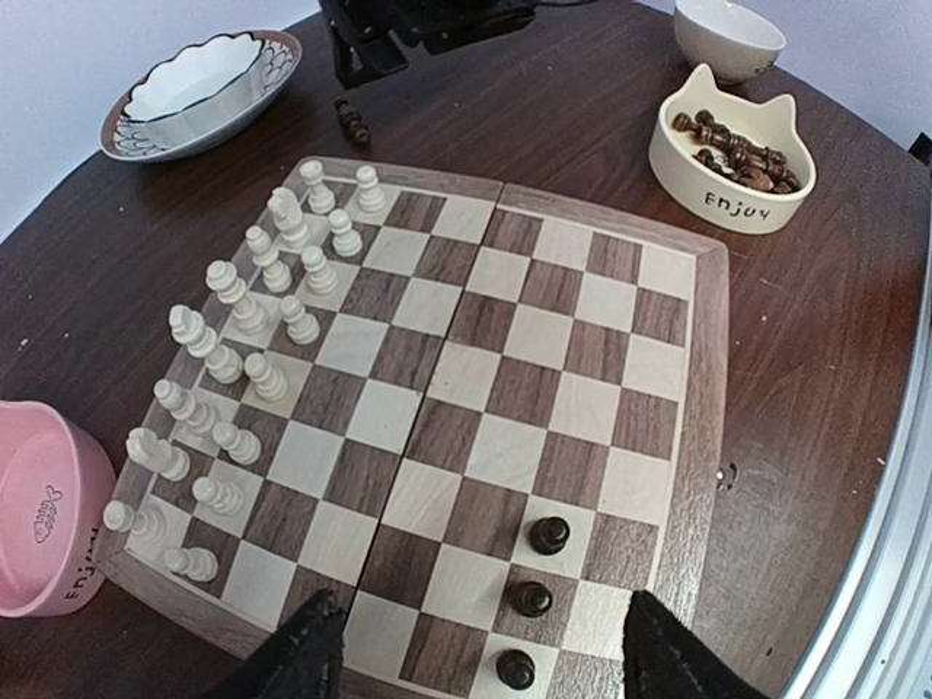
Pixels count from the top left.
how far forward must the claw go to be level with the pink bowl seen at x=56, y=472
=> 106 mm
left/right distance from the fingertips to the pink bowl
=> 261 mm left
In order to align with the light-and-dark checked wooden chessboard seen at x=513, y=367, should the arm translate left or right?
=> right
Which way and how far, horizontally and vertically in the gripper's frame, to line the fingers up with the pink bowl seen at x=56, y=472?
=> 261 mm left; 63 mm down
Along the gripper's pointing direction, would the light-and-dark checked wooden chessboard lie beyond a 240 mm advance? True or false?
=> false
